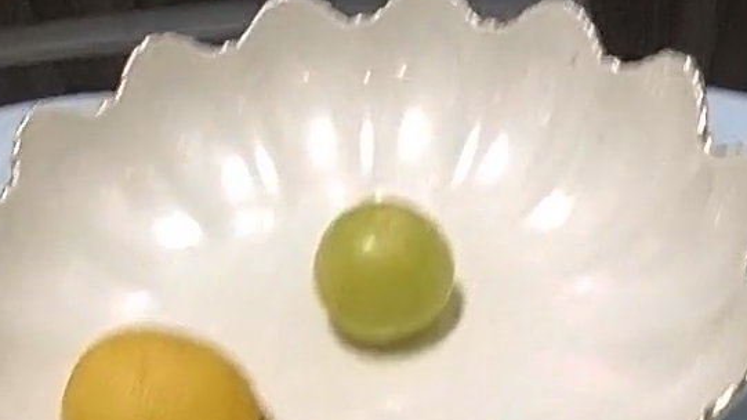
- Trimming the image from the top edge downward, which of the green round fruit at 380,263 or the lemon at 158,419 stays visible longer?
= the lemon
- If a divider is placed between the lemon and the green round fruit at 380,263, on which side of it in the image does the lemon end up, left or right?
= left
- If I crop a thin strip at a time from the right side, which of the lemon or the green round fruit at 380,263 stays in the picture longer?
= the lemon
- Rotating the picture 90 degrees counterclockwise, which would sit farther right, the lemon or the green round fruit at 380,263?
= the lemon
